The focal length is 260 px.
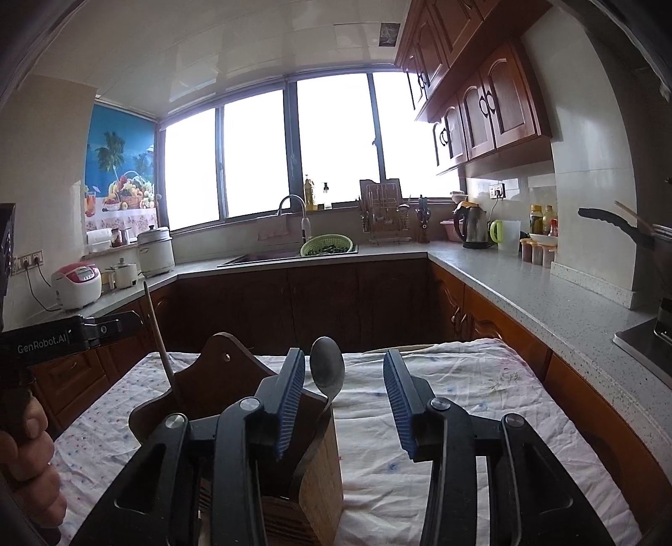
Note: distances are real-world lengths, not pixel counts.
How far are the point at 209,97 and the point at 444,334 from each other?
101.01 inches

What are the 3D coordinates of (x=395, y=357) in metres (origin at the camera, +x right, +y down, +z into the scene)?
(0.023, 0.030, 0.109)

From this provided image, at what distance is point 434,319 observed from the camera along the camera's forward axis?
3.722 ft

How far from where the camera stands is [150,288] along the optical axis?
3.603 feet

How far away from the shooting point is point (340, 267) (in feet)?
4.12

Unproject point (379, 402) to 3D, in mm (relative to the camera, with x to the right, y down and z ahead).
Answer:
(52, 158, 333)

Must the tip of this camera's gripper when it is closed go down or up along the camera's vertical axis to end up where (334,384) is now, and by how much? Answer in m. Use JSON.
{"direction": "down", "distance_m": 0.019}

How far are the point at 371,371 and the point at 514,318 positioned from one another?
334 mm

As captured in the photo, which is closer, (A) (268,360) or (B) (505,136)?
(A) (268,360)

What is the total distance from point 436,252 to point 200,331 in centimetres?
140.8

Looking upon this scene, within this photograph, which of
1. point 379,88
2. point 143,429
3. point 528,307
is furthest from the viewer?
point 379,88

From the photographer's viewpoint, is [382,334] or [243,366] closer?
[243,366]

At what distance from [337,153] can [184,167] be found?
4.633 ft

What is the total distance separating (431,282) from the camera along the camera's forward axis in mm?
1173

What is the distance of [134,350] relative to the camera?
3.054 ft

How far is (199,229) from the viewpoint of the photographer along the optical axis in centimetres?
184.7

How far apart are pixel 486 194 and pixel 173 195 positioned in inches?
102.36

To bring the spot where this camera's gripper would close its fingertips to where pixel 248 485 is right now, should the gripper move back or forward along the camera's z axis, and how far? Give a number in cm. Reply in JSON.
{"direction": "back", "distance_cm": 8.4}

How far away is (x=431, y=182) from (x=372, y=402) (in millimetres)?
1872

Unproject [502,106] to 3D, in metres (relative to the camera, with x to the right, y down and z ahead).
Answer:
(0.629, -0.711, 0.674)

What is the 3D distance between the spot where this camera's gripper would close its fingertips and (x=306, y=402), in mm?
47

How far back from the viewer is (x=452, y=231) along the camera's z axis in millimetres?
1488

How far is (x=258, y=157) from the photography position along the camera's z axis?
6.067 feet

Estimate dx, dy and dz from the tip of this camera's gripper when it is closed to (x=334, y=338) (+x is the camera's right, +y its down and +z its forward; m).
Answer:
(-0.039, 0.233, 1.244)

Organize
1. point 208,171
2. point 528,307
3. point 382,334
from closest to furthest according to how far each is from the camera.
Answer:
1. point 528,307
2. point 382,334
3. point 208,171

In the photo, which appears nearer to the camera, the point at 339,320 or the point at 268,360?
the point at 268,360

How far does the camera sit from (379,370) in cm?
40.4
